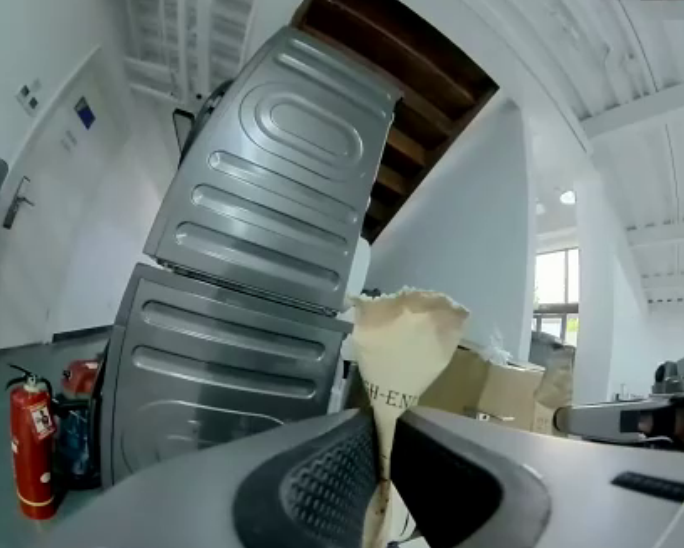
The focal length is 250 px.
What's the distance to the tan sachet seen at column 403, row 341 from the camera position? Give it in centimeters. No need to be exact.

10 cm

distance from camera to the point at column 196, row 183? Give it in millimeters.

527 mm

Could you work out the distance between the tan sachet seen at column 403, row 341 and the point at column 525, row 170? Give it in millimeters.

1518 mm

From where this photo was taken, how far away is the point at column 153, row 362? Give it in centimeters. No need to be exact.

45 cm

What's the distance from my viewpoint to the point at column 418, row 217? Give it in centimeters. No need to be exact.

190 cm

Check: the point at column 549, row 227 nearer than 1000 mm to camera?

No

